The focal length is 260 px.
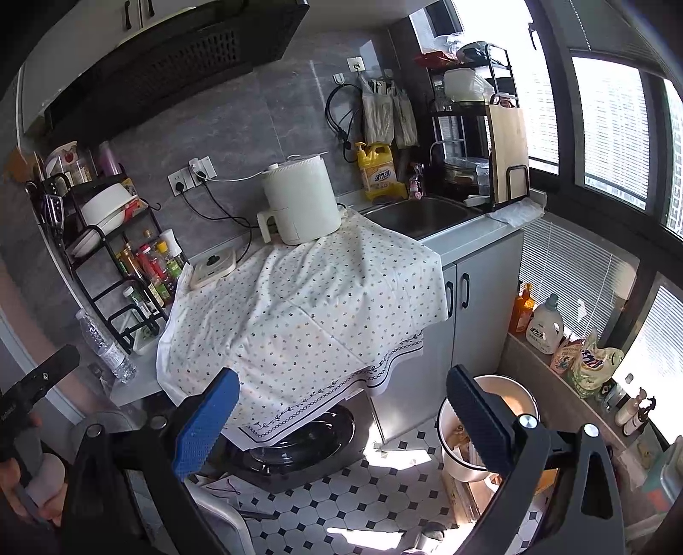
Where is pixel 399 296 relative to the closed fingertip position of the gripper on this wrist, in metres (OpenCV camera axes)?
(0.129, -0.028, 0.449)

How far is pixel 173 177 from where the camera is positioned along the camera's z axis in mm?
748

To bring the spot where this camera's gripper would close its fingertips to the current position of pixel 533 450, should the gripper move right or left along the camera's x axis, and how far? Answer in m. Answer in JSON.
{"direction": "right", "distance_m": 0.055}

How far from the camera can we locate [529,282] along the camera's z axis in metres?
0.899

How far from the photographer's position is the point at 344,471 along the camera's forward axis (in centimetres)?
102.8

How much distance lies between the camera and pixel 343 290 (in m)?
0.562

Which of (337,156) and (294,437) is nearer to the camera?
(294,437)

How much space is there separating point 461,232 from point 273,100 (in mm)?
797

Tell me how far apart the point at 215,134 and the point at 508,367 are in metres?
1.582

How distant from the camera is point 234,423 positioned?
0.565 m

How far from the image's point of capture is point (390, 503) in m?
0.848

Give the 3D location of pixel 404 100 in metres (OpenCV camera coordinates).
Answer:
(0.250, -0.764, 0.820)

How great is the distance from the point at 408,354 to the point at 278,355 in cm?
37.5

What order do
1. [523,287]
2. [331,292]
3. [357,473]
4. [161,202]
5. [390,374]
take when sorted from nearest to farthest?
[331,292] < [390,374] < [161,202] < [523,287] < [357,473]

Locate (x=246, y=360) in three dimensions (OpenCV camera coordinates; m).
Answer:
(-0.200, 0.145, 0.520)

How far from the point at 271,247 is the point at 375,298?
46.5 centimetres

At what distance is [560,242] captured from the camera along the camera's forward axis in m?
0.681

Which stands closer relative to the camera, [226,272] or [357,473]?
[226,272]

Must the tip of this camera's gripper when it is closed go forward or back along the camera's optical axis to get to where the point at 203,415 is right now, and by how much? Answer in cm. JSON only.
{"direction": "back", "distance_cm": 5.2}

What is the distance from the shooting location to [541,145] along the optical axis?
0.589 metres

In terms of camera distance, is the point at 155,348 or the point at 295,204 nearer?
the point at 155,348

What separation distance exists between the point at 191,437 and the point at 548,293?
1.162 m

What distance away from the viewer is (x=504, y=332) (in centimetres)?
94.8

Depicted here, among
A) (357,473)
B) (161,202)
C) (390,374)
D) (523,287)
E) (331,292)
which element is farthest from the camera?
(357,473)

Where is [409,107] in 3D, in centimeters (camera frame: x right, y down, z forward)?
(27.2, -74.2, 83.4)

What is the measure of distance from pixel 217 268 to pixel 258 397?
0.464 metres

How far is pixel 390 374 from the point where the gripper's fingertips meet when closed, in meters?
0.608
